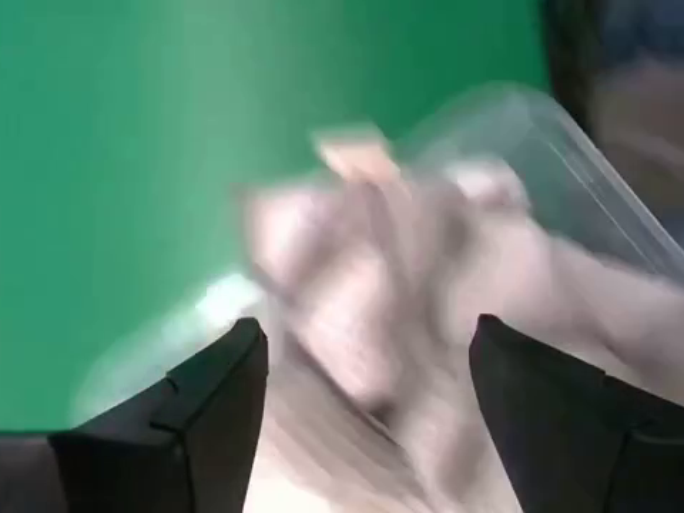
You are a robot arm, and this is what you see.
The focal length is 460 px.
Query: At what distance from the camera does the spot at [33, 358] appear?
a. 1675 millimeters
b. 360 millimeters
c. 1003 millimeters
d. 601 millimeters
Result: b.
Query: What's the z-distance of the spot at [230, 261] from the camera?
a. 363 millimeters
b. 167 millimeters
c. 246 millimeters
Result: a.
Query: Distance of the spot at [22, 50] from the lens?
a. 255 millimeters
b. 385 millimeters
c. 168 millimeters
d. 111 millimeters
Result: b.
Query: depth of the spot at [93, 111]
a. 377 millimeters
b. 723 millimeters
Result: a.
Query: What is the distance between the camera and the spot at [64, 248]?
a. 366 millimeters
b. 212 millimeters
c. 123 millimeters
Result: a.
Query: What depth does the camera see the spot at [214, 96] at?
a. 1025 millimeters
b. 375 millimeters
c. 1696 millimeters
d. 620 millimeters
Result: b.
